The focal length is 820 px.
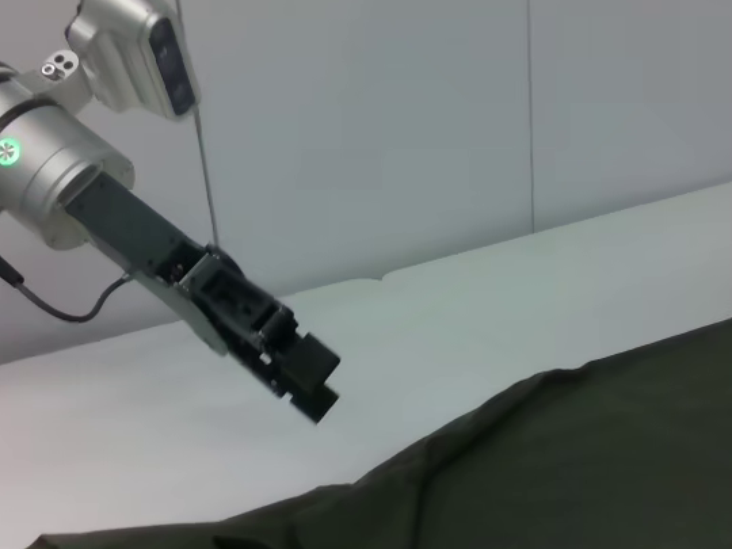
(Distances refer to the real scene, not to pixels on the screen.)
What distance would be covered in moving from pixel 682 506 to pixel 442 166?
0.54 metres

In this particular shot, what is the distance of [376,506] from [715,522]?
0.18 metres

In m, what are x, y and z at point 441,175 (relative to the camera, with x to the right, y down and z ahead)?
(0.085, -0.112, 0.925)

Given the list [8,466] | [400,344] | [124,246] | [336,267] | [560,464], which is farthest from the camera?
[336,267]

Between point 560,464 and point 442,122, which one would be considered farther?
point 442,122

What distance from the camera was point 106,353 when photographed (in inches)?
29.76

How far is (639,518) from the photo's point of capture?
44.2cm

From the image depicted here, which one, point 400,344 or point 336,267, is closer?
point 400,344

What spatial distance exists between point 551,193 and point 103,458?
627 millimetres

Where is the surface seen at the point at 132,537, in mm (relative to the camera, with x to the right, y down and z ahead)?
(-122, 137, 439)

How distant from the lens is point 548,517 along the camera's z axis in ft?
1.48

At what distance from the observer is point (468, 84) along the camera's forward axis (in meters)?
0.91

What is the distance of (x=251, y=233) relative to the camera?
85.2 cm

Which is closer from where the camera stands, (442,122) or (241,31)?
(241,31)

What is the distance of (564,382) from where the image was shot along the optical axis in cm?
59.5

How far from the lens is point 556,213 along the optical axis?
1010 mm

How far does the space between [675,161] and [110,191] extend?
831mm

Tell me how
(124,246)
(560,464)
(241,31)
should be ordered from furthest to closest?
(241,31) → (560,464) → (124,246)

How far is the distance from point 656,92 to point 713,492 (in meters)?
0.68

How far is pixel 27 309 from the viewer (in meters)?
0.78

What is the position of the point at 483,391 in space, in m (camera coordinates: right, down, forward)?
(0.086, 0.086, 0.605)

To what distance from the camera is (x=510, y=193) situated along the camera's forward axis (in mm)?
971

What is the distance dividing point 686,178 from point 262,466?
771 mm
